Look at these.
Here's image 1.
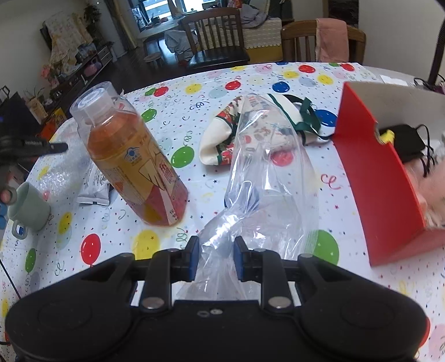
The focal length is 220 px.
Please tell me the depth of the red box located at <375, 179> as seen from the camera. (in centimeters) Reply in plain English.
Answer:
The depth is 18.2 cm.
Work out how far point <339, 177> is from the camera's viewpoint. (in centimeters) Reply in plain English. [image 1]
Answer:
About 26.0 cm from the camera.
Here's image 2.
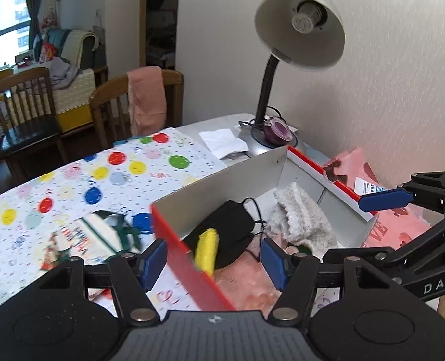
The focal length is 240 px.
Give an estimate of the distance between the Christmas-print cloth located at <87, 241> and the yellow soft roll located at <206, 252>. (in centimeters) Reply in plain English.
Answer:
That's roughly 18.2 cm.
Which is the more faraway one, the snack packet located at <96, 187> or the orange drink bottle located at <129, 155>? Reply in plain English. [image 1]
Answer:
My answer is the snack packet.
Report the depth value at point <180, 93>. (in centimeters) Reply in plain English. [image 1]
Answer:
Around 46.8 cm.
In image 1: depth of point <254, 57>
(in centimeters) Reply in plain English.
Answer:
Point <254, 57> sits about 158.5 cm away.
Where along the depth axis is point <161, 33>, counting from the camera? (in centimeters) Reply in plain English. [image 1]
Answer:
Roughly 244.6 cm from the viewpoint.
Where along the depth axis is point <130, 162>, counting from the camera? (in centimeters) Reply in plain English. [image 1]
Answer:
The depth is 17.9 cm.
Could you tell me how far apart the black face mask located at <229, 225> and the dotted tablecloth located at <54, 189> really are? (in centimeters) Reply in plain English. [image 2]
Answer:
Best guess: 36.3 cm.
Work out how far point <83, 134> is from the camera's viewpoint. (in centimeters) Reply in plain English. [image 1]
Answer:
Looks like 15.6 cm.
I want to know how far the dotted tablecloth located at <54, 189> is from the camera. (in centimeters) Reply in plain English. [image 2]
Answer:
The dotted tablecloth located at <54, 189> sits about 41.3 cm away.
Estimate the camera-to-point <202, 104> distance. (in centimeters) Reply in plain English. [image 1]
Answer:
Its depth is about 41.8 cm.
